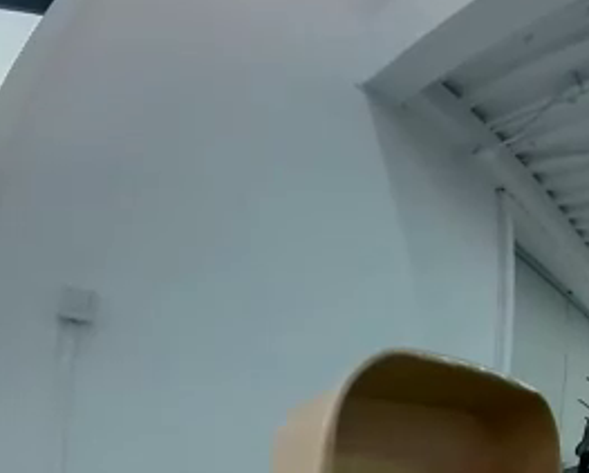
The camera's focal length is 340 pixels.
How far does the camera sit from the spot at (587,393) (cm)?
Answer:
About 278.8 cm.
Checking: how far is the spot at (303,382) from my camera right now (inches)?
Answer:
About 37.2 in.
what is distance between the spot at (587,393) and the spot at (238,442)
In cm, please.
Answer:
About 412.1 cm.
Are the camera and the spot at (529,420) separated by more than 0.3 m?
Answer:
No.
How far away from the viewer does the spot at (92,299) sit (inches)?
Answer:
About 28.7 in.
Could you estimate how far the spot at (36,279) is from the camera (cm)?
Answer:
About 68.9 cm.
